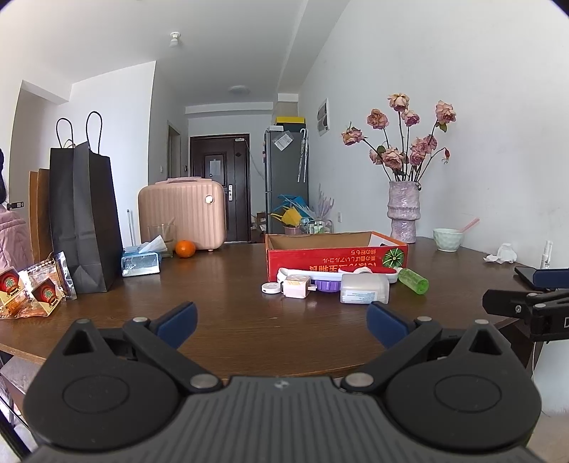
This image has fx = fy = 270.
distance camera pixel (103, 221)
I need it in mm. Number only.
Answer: 517
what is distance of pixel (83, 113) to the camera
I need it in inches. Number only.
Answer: 95.7
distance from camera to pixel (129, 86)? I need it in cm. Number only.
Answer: 249.4
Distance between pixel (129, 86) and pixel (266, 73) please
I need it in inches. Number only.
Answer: 74.7
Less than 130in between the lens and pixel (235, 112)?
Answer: No
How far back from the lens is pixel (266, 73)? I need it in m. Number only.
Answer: 3.279
